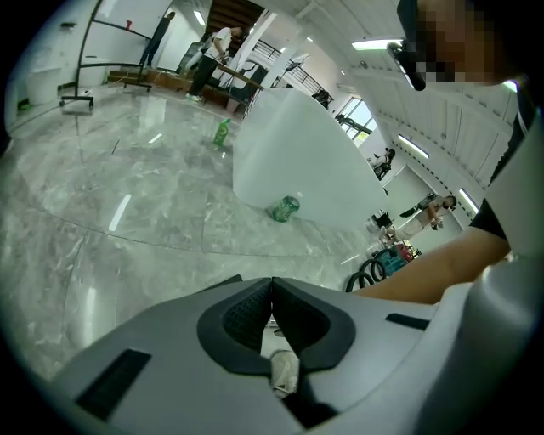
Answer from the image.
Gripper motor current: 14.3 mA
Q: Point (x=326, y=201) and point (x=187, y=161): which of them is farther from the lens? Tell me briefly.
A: Measured from the camera, the farther of point (x=326, y=201) and point (x=187, y=161) is point (x=326, y=201).
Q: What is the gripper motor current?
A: The gripper motor current is 14.3 mA.
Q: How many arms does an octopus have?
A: Eight arms
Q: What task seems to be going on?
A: The gripper seems to be being used to collect items lying on the floor.
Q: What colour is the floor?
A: The floor is grey.
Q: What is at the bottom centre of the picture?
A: It is the gripper, with black fingertips and a grey body.
